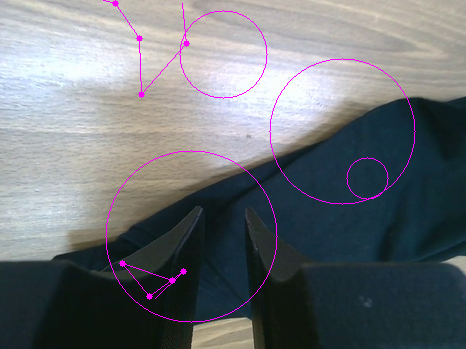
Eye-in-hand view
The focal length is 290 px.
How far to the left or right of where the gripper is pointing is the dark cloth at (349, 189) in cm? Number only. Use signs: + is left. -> -8.6
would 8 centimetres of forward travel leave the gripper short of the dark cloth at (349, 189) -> nope
